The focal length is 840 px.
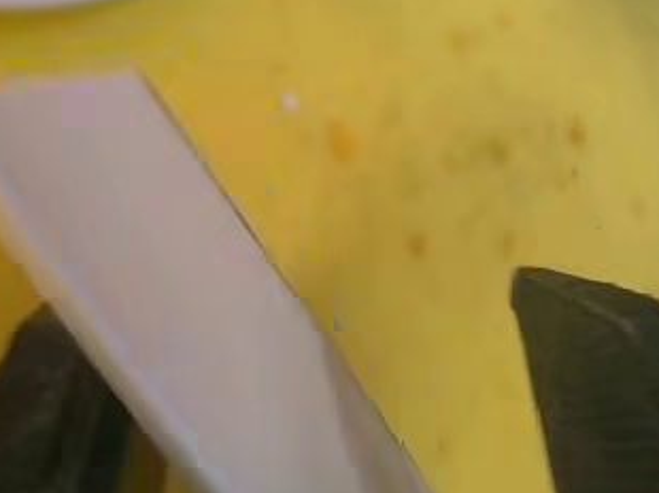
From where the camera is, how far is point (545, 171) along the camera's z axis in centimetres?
17.0

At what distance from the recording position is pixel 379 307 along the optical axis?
0.130m

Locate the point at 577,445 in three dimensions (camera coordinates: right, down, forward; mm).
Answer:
(24, 19, 84)

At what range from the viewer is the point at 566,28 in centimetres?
19.1

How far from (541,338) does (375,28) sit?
7.6 centimetres

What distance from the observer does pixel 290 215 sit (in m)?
0.124

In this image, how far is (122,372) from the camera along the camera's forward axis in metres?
0.062

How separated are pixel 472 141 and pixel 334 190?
0.038 metres

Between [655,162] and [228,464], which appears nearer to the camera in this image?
[228,464]

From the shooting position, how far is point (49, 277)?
0.061m

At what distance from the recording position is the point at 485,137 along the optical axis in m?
0.160

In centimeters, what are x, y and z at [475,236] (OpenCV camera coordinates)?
(2.5, -0.2, 14.9)

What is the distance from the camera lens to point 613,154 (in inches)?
7.39

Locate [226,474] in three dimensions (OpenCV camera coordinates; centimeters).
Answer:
(-0.8, 1.7, 6.3)

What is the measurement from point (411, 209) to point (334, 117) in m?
0.020

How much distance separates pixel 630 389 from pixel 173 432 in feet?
0.127

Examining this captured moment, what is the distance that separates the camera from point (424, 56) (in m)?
0.156

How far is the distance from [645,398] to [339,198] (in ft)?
0.223
